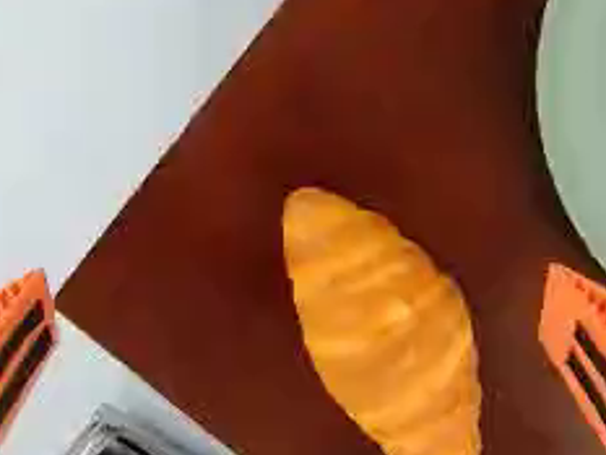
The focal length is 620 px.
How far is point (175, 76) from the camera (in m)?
1.001
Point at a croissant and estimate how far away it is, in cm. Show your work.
Pixel: (386, 321)
Opposite edges: (313, 359), (468, 324)
Apparent size = √((468 − 313)² + (359 − 324)²) = 159 px
Actual size ≈ 6.4 cm
Distance = focal length × actual size / apparent size = 620 × 6.4 / 159 = 25.0 cm
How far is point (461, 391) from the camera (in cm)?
25.2
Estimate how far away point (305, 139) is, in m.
0.290
